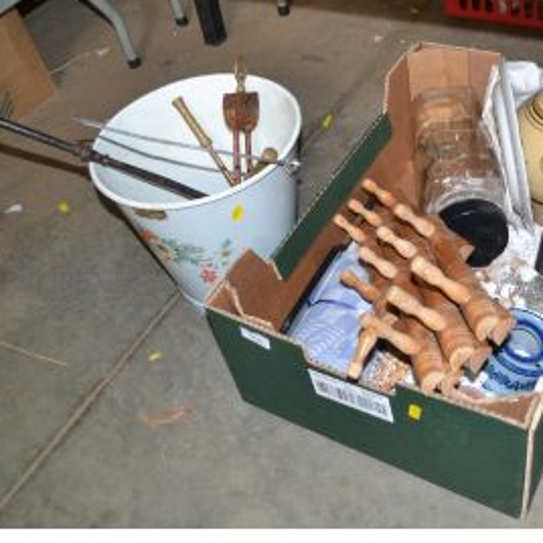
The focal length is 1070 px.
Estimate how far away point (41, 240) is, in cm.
179.5
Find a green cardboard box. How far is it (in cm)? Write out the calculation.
Location: (414, 414)
Endpoints: (365, 450), (495, 53)
Size in the image = sqrt((495 - 365)^2 + (450 - 53)^2) = 418 px
Real size ≈ 51.9 cm
Depth = focal length * real size / size in the image = 1070 * 51.9 / 418 = 132.9 cm
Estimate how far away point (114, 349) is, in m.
1.60
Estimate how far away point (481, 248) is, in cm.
157.4
